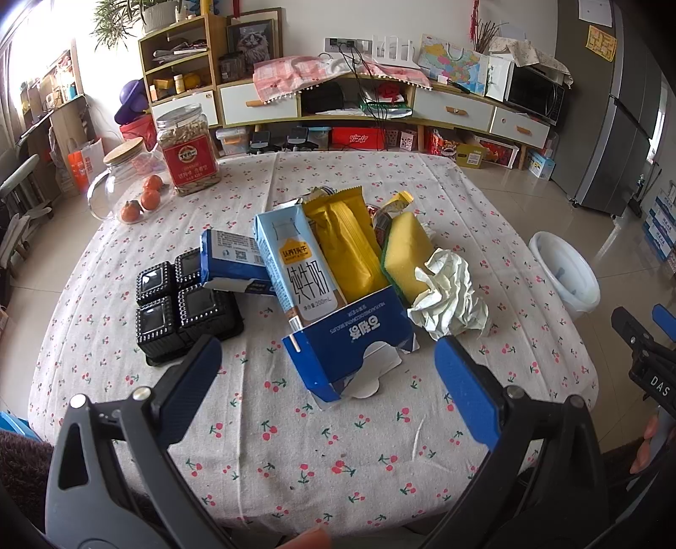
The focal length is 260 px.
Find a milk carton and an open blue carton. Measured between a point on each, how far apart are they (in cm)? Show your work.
Milk carton: at (296, 266), depth: about 22.3 cm
Open blue carton: at (351, 346), depth: about 19.2 cm
Offset across the image: about 7.6 cm
Depth offset = 22.3 - 19.2 = 3.1 cm
Distance = sqrt(offset across the image^2 + depth offset^2) = sqrt(7.6^2 + 3.1^2) = 8.2 cm
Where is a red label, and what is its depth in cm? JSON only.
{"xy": [188, 152], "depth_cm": 35.9}
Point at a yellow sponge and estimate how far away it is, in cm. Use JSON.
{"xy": [406, 249], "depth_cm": 22.9}
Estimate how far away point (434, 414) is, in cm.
18.3
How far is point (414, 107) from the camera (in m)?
1.044
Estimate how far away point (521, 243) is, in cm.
33.6
